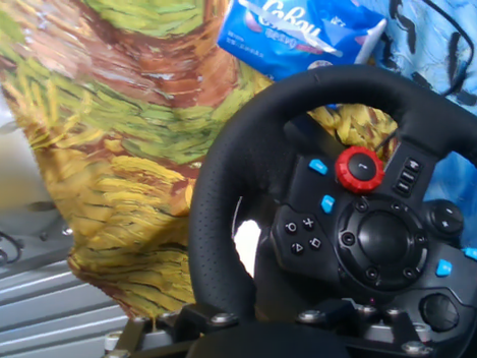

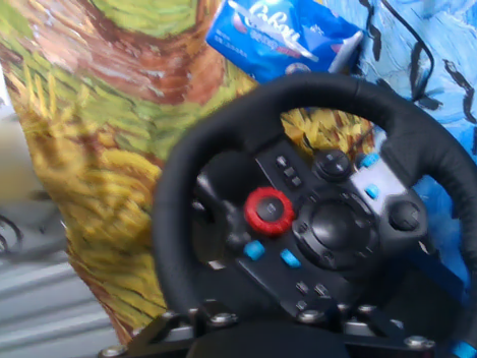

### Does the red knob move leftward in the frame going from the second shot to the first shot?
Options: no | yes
no

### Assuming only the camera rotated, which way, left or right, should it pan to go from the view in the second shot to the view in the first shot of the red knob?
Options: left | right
left

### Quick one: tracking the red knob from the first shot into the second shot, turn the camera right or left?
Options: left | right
left

